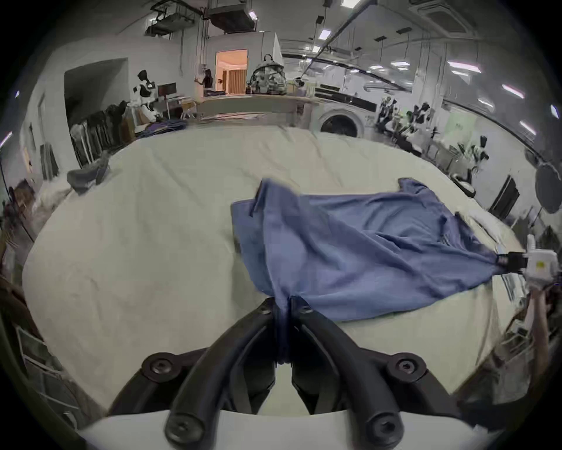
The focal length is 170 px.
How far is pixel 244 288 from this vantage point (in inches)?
7.76

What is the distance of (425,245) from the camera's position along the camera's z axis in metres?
0.22

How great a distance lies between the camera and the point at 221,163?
0.41 metres

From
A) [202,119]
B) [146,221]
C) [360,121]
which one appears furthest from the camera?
[360,121]

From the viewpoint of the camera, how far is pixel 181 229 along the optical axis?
0.802 ft

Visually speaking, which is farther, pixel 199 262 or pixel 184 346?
pixel 199 262

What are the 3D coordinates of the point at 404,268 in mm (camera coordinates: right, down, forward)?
(174, 61, 190)

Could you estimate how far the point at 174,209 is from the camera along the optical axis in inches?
10.75

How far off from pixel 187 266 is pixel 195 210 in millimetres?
115

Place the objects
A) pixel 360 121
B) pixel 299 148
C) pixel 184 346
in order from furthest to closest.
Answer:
1. pixel 360 121
2. pixel 299 148
3. pixel 184 346

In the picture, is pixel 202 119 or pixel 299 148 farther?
pixel 202 119

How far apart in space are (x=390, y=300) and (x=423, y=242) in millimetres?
136

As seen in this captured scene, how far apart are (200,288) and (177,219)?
0.454 feet

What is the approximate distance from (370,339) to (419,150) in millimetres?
4822

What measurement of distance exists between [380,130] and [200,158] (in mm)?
7016

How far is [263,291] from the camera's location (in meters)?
0.19

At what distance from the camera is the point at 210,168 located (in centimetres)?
38.2

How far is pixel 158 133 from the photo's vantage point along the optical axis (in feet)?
2.06

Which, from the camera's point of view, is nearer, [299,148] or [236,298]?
[236,298]

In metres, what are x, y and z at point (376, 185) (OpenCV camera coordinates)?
(0.278, -0.117, 0.430)

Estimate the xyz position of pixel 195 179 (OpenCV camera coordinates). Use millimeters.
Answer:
(-200, -108, 345)

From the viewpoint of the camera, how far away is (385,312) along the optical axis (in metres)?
0.18

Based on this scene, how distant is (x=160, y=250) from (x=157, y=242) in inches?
0.69
